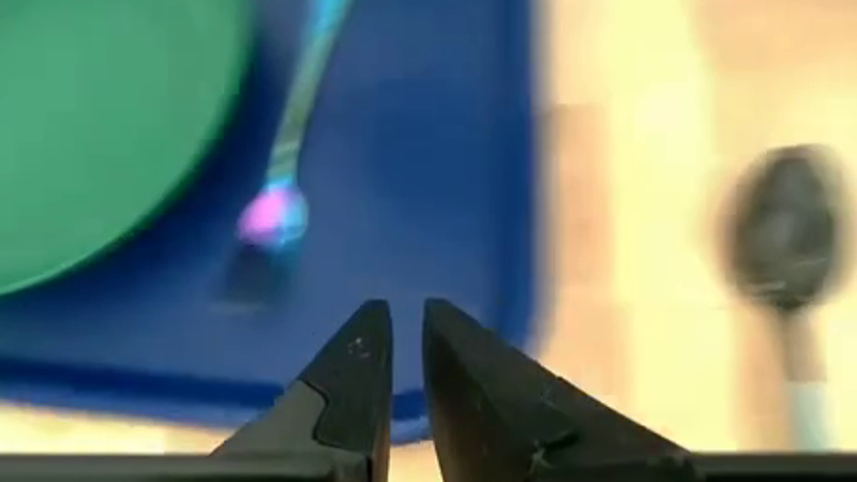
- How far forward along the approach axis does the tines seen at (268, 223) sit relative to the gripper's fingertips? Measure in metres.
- 0.177 m
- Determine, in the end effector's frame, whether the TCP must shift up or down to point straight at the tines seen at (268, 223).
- down
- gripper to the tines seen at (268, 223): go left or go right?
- left
